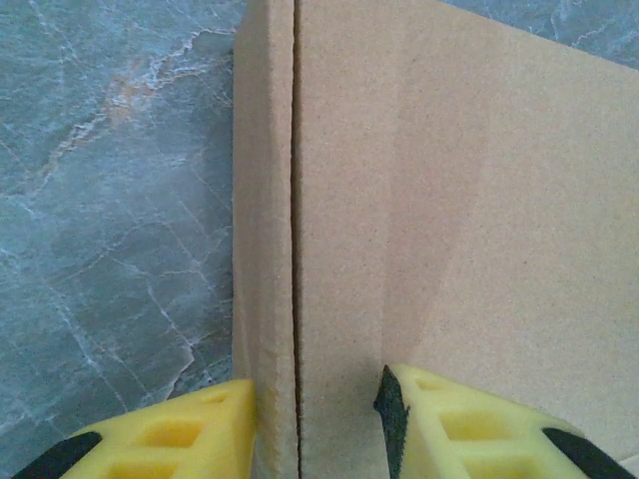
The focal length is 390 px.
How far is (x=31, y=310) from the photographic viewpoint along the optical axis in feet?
0.323

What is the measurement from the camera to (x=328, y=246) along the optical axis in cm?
9.0

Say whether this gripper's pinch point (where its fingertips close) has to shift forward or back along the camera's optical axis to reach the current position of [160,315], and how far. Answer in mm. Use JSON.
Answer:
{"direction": "forward", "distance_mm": 18}

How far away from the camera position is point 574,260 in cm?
14.4

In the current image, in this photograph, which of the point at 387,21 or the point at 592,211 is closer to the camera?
the point at 387,21

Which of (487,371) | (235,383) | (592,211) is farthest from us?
(592,211)

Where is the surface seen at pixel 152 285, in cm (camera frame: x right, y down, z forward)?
(-4.6, 1.3, 11.1)

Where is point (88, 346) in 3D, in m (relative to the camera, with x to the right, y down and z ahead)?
(-0.060, 0.028, 0.104)

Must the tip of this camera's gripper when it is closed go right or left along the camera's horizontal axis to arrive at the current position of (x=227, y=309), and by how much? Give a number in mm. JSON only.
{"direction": "left", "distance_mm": 28}

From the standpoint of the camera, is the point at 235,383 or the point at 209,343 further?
the point at 209,343

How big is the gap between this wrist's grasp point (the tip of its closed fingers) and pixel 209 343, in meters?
0.040

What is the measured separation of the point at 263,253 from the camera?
0.088 m

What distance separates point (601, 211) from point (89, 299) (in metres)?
0.179

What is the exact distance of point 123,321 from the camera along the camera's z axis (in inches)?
4.23

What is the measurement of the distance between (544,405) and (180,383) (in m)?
0.128

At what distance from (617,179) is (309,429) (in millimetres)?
153

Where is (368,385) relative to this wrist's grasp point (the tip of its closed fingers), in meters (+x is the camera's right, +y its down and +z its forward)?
(0.012, 0.002, 0.004)

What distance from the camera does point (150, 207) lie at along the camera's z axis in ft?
0.364

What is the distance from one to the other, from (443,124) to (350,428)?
0.275 feet

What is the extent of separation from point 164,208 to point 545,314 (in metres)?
0.132

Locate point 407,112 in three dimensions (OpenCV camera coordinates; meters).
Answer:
(0.024, -0.033, 0.102)

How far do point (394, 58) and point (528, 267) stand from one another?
0.082m

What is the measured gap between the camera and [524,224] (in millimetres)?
129

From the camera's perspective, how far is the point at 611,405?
16.5 cm

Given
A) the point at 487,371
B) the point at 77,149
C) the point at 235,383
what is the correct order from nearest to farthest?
1. the point at 235,383
2. the point at 77,149
3. the point at 487,371

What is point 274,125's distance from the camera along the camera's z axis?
0.084 metres

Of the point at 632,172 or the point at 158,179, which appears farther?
the point at 632,172
